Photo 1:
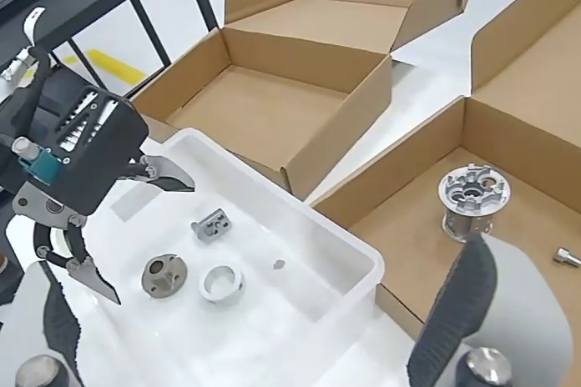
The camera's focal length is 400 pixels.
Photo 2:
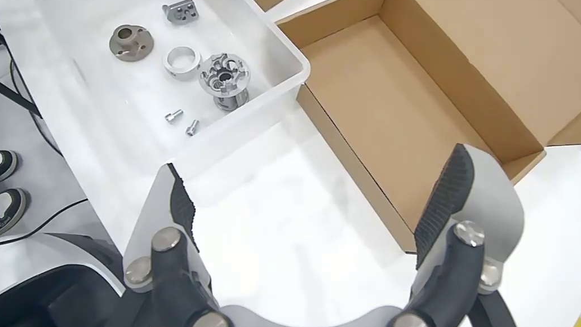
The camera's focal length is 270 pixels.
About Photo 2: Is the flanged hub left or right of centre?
left
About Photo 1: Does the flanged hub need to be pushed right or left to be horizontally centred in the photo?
right
